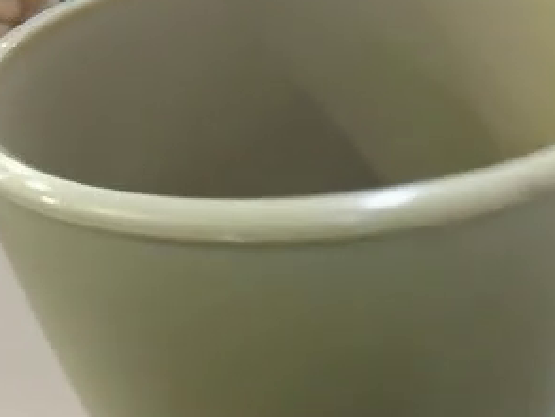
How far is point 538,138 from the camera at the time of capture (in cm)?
9.6

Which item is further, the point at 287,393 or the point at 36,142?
the point at 36,142

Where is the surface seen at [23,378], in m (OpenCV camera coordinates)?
(-0.099, 0.066, 0.251)

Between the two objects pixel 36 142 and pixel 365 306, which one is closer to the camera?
pixel 365 306

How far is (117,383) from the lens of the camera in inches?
2.49

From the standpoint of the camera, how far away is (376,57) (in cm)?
10.8

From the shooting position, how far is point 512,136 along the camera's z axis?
0.100 metres

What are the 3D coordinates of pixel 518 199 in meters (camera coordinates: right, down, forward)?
(0.018, -0.001, 0.050)

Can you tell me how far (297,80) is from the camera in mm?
111

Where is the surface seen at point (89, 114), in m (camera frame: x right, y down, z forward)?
(-0.026, -0.013, 0.093)

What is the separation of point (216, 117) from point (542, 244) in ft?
0.219

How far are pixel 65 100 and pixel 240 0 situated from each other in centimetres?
3.2

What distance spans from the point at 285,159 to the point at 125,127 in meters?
0.030

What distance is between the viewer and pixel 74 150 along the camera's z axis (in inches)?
3.58

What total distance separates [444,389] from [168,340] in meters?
0.025

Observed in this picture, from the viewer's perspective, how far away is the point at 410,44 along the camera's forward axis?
0.105m

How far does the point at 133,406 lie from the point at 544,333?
0.040 m

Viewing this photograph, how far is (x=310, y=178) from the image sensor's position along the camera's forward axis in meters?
0.119

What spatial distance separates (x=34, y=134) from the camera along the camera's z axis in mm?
83
